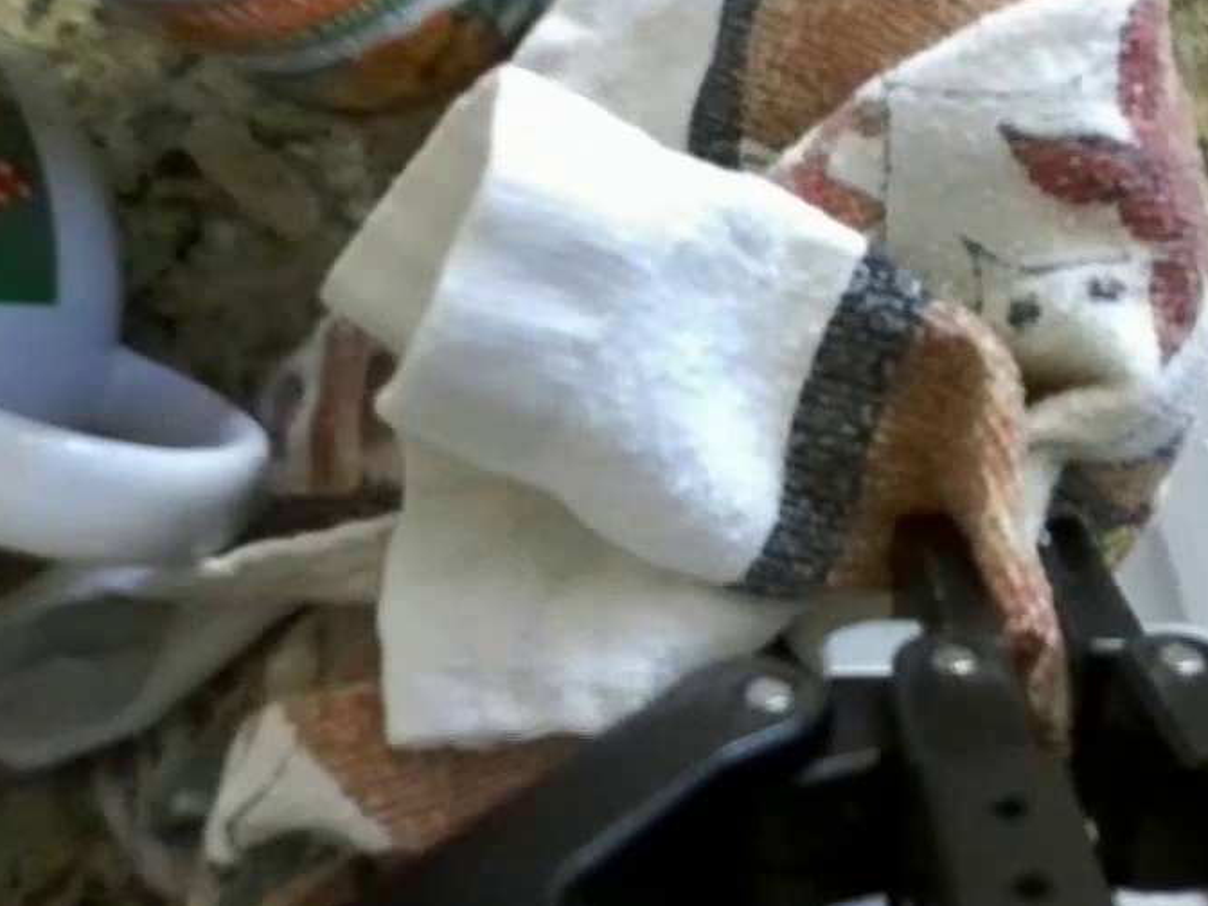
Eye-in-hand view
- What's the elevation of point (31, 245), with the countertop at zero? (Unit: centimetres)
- 5.2 cm
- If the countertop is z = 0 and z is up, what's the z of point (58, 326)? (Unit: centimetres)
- 4.4 cm
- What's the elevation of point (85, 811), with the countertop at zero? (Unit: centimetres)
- 0.0 cm
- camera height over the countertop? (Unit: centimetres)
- 23.5 cm
